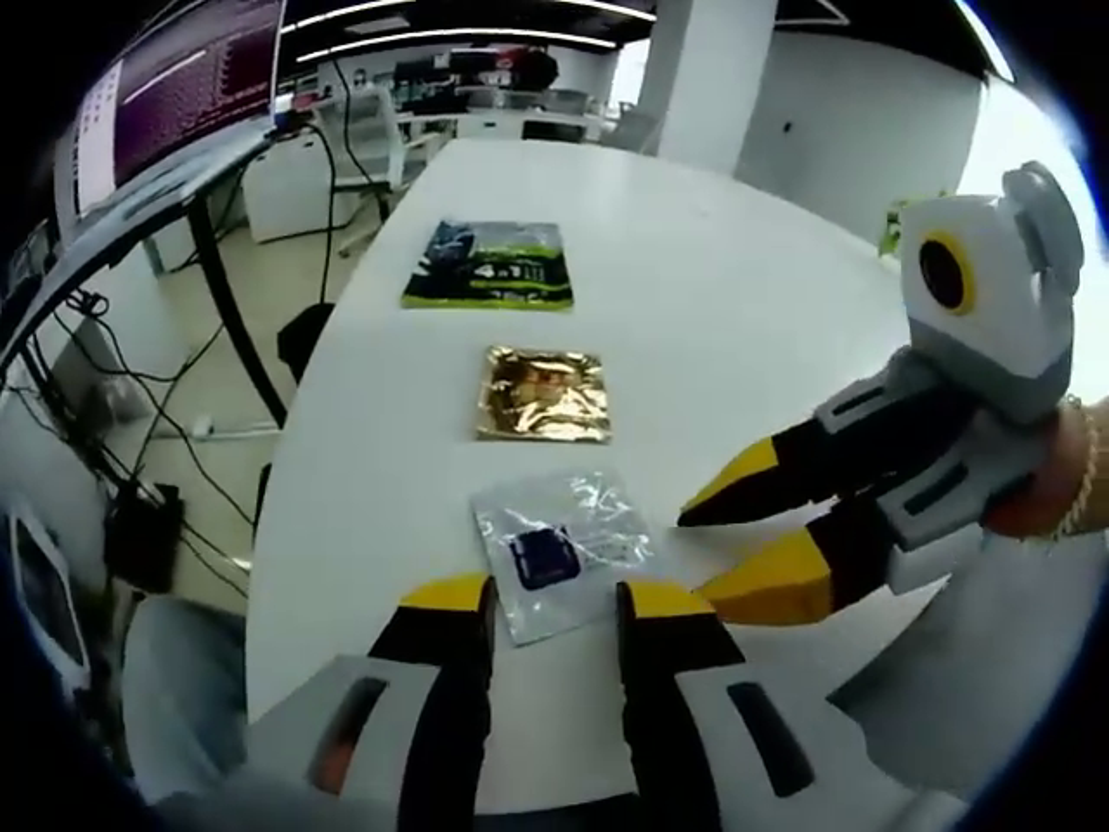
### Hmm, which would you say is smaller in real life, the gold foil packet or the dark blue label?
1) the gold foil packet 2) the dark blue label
2

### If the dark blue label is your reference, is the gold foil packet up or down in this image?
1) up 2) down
1

